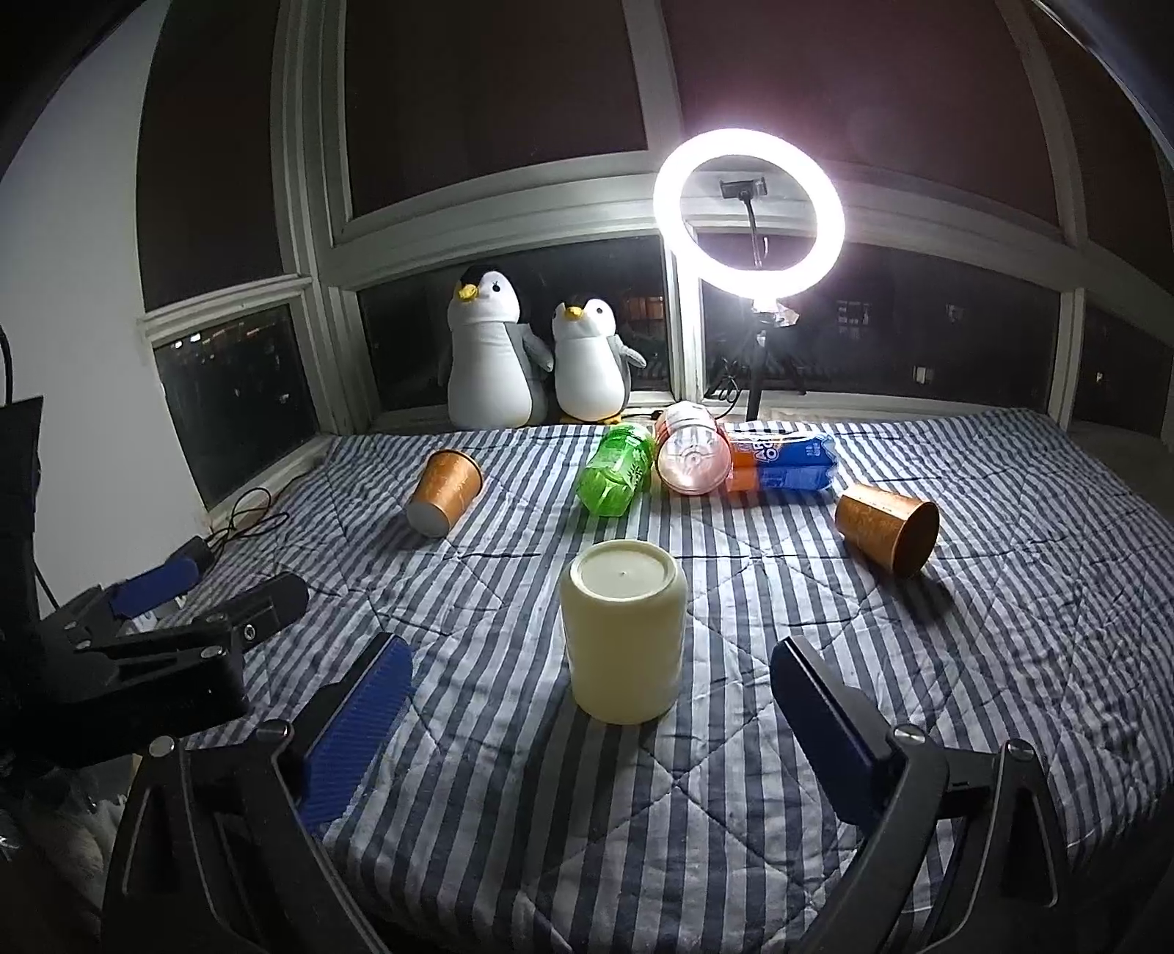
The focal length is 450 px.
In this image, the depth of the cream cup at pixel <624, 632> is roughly 23.3 centimetres.
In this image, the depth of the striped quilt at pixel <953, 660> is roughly 24.9 centimetres.
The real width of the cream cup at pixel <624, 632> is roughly 7.0 centimetres.
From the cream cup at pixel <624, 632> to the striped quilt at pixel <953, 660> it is 26.5 centimetres.
